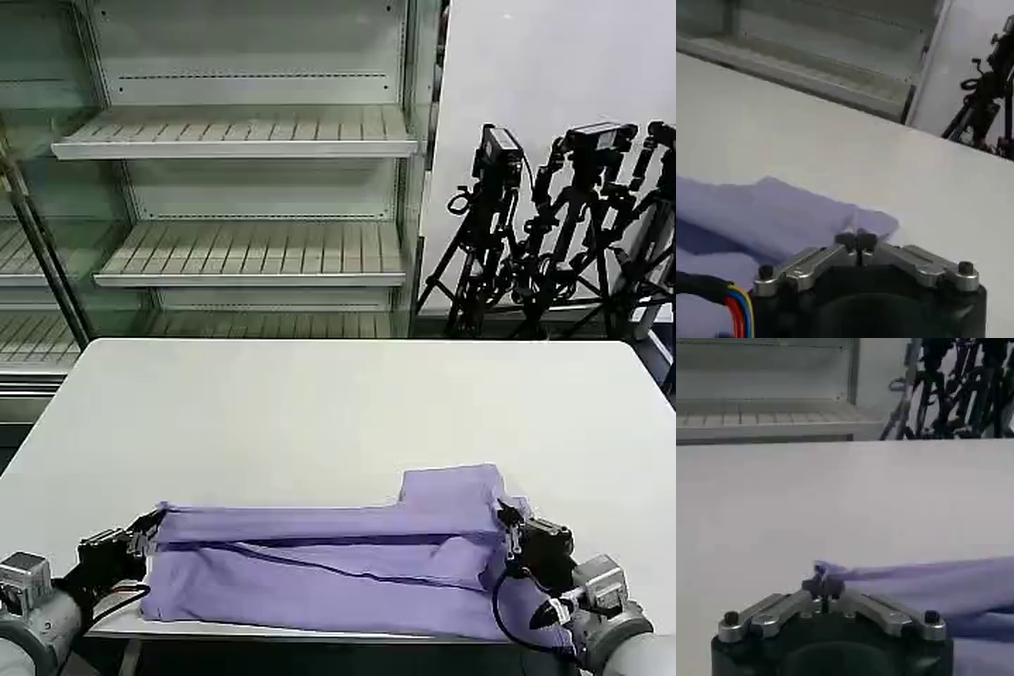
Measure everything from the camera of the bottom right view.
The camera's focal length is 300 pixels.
From the lens, point (918, 503) is about 44 cm away.
The camera is separated from the tabletop @ (738, 502) by 39 cm.
Measured from the camera, point (975, 647) is 23 cm away.
From the lens, point (792, 418) is about 104 cm away.
From where the picture was taken, point (740, 489) is about 43 cm away.
Measured from the camera, point (918, 405) is 128 cm away.
